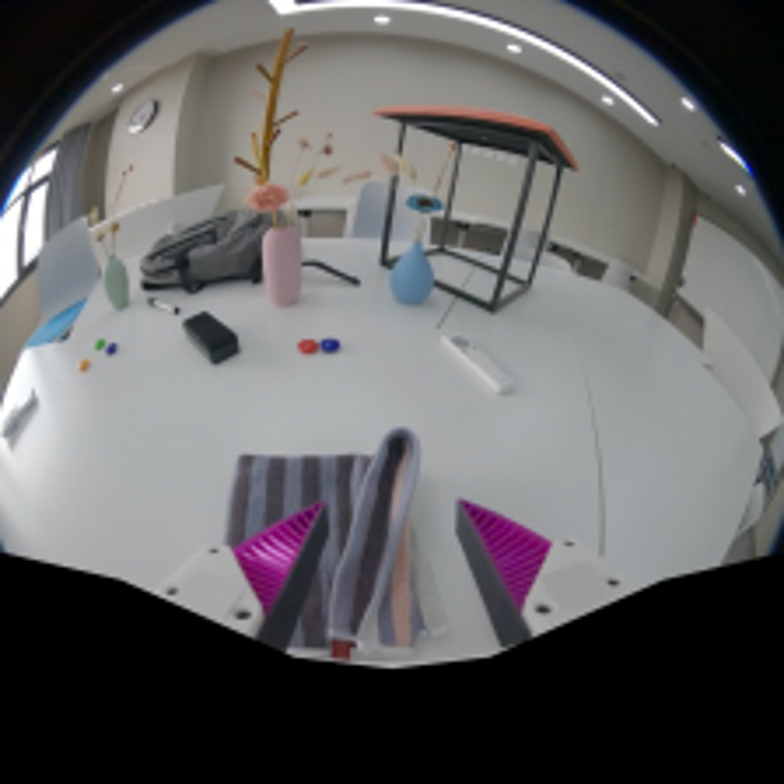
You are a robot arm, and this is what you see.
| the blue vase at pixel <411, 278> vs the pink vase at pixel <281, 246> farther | blue vase |
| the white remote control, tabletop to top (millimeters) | 15 |
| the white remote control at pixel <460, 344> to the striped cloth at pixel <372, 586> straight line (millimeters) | 392 |
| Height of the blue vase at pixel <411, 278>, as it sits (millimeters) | 107 |
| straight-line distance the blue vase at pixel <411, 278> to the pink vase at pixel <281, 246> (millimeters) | 253 |
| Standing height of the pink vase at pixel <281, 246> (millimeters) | 148 |
